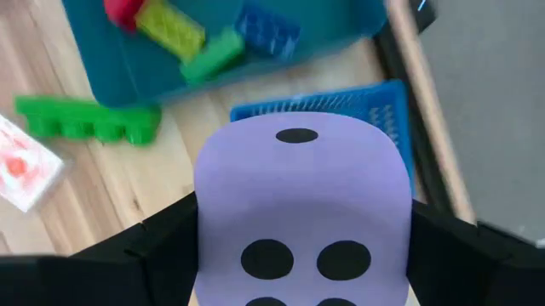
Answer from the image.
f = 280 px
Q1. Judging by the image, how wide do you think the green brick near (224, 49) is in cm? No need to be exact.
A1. 2 centimetres

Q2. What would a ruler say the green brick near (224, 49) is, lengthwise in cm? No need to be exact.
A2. 6 centimetres

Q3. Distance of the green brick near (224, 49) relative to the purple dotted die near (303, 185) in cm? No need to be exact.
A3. 22 centimetres

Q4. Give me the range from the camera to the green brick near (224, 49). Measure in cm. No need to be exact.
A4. 26 centimetres

